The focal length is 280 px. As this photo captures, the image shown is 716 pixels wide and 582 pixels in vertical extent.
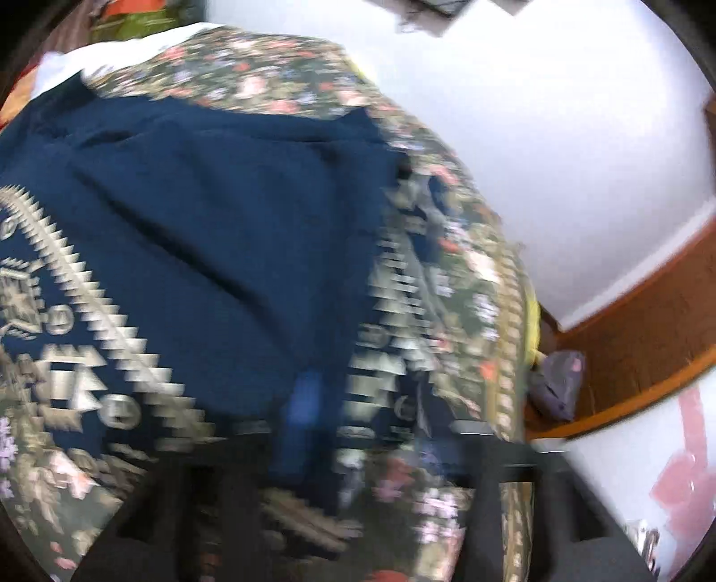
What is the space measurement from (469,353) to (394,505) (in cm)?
13.9

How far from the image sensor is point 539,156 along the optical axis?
100.4 cm

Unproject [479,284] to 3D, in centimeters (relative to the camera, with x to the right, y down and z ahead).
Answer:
(12.1, -1.8, 26.0)

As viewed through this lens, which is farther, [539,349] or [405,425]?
[539,349]

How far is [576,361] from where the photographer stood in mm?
1154

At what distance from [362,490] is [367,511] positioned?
12mm

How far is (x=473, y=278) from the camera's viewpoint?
0.26m

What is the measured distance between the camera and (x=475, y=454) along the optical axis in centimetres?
6.4

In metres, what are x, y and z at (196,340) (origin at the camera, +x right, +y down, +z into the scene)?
(-0.061, 0.014, 0.088)

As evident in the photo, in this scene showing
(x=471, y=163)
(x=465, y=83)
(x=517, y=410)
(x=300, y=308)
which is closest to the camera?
(x=300, y=308)

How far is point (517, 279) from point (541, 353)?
138.8cm

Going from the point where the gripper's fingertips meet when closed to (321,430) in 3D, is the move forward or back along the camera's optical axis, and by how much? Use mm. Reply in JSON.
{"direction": "back", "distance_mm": 29}

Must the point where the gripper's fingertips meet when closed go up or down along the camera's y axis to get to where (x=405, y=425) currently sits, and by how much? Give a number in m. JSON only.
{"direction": "down", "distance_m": 0.021}

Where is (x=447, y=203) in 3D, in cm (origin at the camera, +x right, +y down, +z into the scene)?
(10.7, -12.1, 31.3)

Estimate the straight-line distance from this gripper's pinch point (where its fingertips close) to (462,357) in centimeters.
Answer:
11.0

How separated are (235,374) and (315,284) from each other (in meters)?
0.05

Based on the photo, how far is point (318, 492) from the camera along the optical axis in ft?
0.30

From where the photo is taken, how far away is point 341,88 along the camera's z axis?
387 millimetres

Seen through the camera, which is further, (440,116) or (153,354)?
(440,116)

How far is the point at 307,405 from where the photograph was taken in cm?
10.0

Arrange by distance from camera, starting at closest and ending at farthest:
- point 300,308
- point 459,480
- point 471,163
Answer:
point 459,480
point 300,308
point 471,163

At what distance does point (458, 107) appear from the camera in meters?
0.96

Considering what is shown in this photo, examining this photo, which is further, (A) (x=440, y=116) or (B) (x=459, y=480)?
(A) (x=440, y=116)

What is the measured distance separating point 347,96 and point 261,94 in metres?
0.16

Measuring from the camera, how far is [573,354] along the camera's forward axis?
119.7 centimetres

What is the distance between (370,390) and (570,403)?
146.0cm

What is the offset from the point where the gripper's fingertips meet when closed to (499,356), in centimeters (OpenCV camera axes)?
(12.9, 1.5, 10.2)
